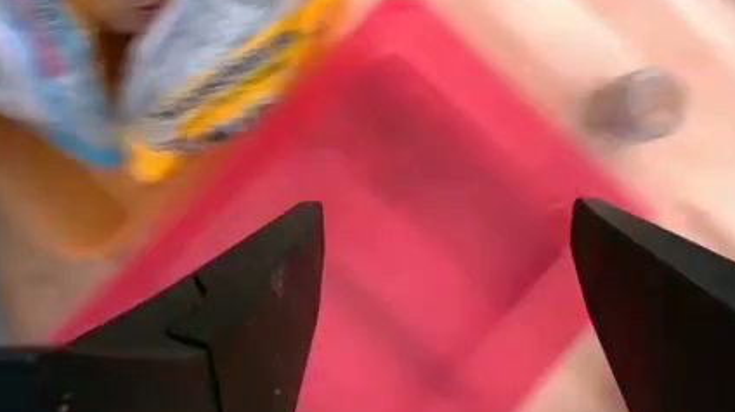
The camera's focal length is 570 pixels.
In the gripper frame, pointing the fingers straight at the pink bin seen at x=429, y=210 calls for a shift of 0.2 cm right and 10.6 cm down.
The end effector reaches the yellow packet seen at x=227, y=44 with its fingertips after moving 9.4 cm left, 0.6 cm up and 16.1 cm forward.
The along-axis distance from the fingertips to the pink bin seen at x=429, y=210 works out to 21.2 cm.
